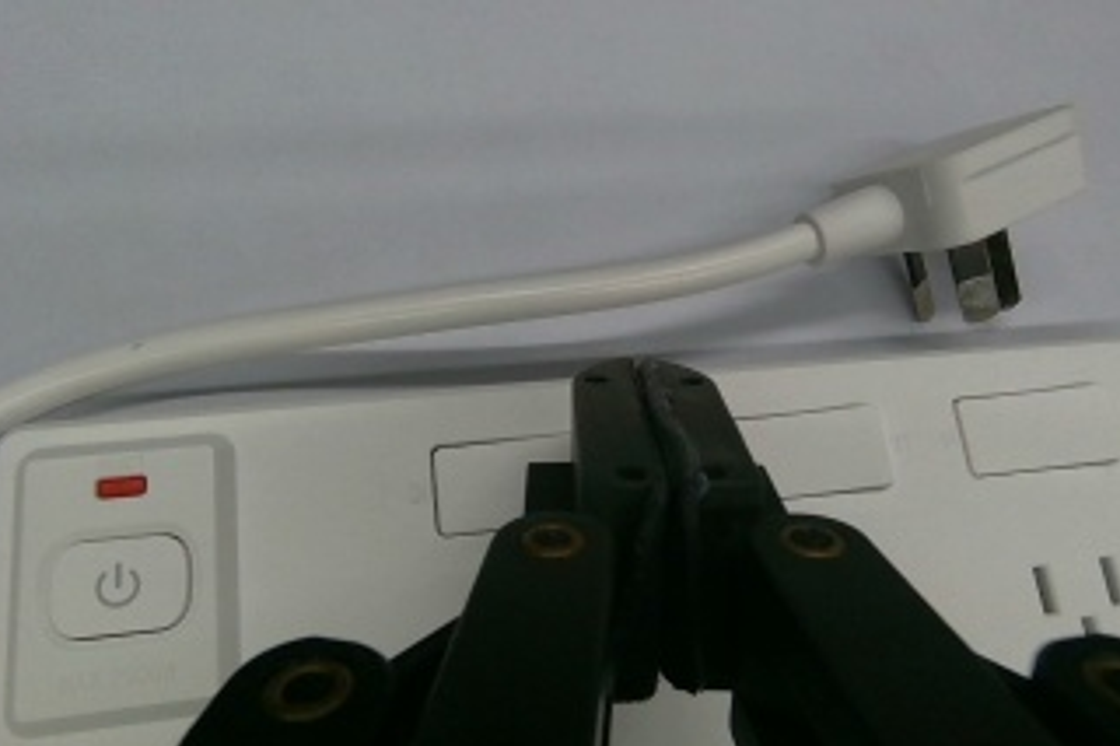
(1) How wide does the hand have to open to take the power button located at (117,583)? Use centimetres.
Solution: 1.2 centimetres.
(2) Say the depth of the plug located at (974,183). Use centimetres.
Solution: 13.0 centimetres.
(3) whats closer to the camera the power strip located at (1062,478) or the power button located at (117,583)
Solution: The power button.
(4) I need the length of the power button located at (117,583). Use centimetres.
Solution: 1.7 centimetres.
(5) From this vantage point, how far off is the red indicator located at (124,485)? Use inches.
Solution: 4.2 inches.
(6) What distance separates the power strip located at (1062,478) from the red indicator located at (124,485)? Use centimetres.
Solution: 14.8 centimetres.
